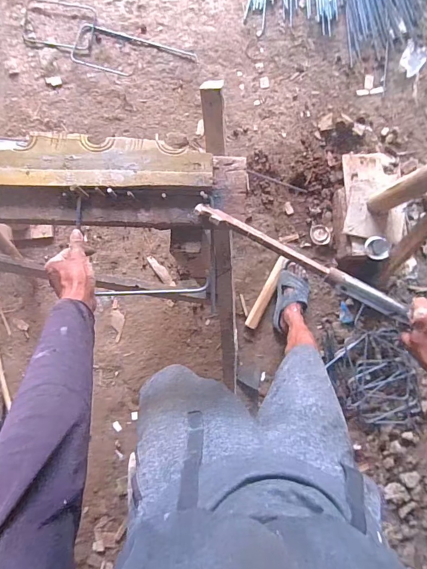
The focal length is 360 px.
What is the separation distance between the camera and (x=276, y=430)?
60.3 centimetres

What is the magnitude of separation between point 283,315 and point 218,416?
2.490 feet

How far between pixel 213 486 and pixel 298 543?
0.565 feet

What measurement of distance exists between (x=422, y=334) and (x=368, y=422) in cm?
111.9

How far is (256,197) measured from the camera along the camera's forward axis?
1367 mm

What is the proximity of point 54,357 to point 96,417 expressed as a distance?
1.10 m

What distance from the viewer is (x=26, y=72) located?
1.33m

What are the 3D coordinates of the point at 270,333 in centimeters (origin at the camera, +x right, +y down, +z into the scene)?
(21.4, 18.3, 139.5)

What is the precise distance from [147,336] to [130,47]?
3.663ft

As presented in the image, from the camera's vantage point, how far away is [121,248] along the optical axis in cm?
136.2

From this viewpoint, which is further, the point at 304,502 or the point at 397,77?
the point at 397,77

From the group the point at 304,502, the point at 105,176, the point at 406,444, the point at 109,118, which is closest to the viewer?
the point at 304,502

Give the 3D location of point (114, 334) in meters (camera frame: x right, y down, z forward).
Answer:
(-0.384, 0.189, 1.384)

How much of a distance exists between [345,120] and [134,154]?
113.1cm

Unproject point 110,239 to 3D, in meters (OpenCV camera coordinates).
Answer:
(-0.397, -0.176, 1.347)

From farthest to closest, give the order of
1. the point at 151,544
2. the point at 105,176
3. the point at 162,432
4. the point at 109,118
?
1. the point at 109,118
2. the point at 162,432
3. the point at 105,176
4. the point at 151,544

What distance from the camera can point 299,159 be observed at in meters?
1.39

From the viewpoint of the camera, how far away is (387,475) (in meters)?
1.50

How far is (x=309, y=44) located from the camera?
1406 millimetres

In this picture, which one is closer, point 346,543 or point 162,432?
point 346,543

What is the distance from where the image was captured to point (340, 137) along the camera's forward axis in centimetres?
139.7

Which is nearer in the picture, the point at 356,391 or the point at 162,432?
the point at 162,432

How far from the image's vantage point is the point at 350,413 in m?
1.46
